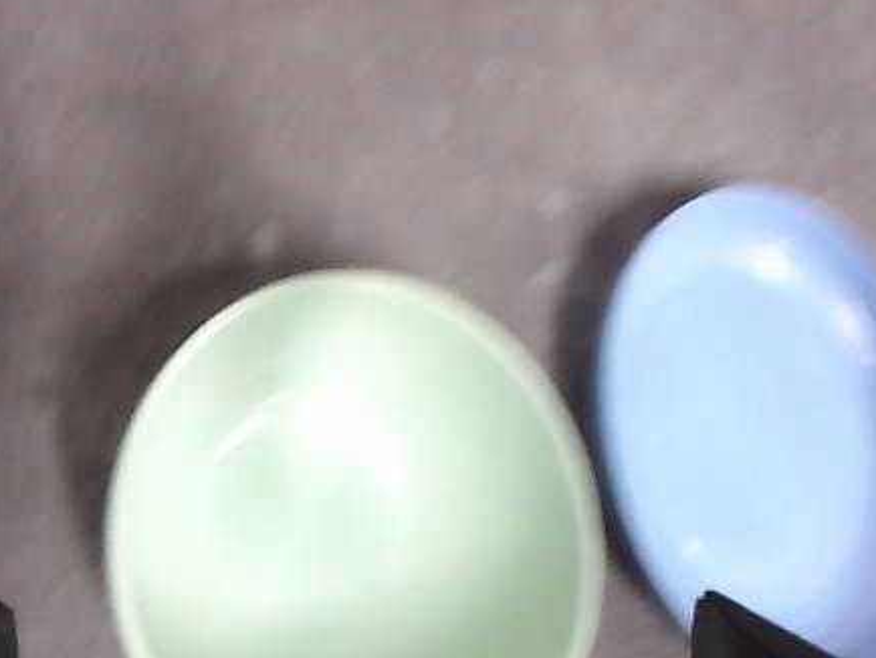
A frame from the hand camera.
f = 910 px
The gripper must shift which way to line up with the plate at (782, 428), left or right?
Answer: Right.
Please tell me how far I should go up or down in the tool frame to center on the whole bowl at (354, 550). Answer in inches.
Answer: Down: 2.8 inches.
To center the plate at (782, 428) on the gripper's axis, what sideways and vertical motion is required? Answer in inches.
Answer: Right: 6.9 inches / down: 2.9 inches.
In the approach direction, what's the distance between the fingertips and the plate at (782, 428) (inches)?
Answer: 9.9 inches.
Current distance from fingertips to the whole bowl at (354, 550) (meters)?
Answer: 0.159 meters.
